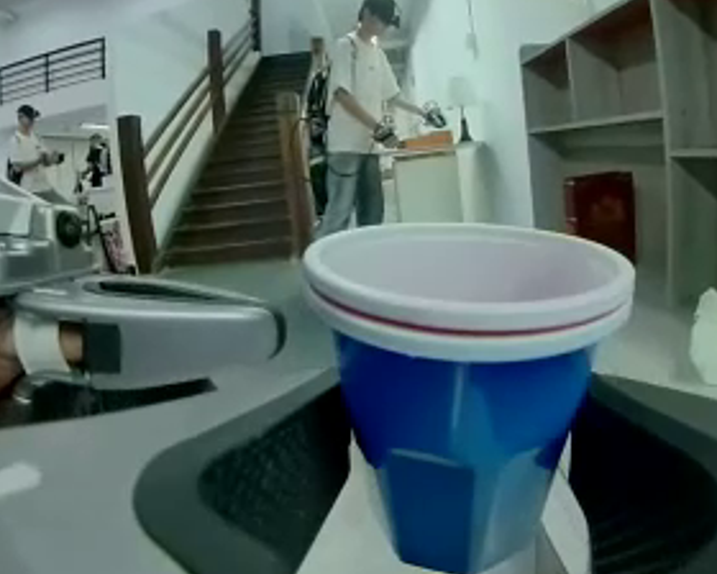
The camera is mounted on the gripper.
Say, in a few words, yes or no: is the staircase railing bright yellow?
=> No, it's brown.
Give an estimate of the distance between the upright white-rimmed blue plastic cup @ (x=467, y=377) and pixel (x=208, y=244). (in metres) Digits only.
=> 3.74
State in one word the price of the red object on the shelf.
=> Unknown
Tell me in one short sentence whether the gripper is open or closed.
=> The gripper is open, with its jaws apart around the cup.
